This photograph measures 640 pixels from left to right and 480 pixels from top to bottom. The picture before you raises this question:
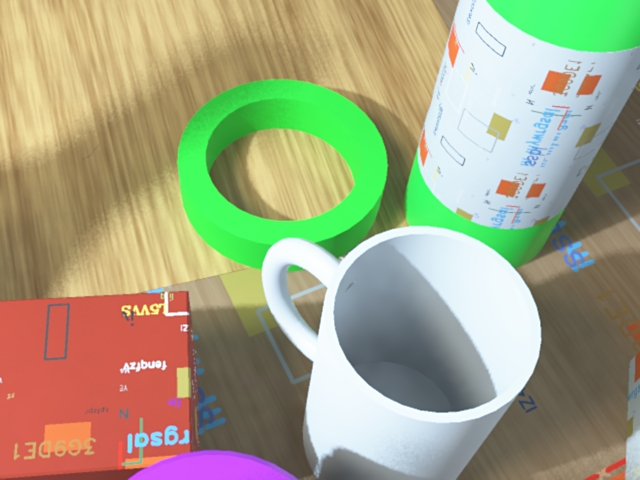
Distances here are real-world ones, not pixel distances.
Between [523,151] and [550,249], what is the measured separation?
4.15 inches

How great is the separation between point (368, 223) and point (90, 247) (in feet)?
0.441

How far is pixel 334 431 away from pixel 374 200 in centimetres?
13.6

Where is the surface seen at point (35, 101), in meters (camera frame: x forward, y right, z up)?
(0.446, -0.152, 0.074)

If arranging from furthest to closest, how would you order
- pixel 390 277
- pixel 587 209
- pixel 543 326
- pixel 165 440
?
pixel 587 209 > pixel 543 326 > pixel 390 277 > pixel 165 440

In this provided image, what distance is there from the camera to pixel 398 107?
1.524 feet

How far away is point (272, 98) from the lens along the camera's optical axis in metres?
0.429

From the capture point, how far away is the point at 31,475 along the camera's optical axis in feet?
0.891

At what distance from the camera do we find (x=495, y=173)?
1.137 feet

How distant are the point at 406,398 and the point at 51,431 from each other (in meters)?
0.156

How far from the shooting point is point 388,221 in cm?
42.3

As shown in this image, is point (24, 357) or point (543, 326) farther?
point (543, 326)

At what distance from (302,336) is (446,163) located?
0.319 ft

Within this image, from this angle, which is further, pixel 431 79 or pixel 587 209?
pixel 431 79

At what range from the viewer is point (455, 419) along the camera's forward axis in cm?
25.2

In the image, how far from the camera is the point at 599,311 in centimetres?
40.5

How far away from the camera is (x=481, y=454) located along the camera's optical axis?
36.2 cm

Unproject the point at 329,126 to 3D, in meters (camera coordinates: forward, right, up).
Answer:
(0.435, 0.005, 0.059)

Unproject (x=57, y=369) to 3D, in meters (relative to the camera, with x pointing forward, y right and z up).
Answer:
(0.291, -0.092, -0.045)

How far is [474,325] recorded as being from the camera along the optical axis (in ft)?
1.043

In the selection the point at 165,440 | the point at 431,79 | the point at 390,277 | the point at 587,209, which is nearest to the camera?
the point at 165,440

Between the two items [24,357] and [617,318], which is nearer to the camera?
[24,357]

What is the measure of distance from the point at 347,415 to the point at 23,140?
0.250 metres
